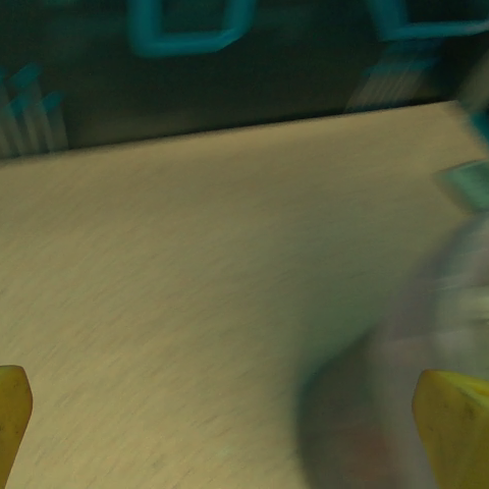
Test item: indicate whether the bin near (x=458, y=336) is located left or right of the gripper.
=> right
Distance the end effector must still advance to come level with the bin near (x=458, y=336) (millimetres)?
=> approx. 92 mm
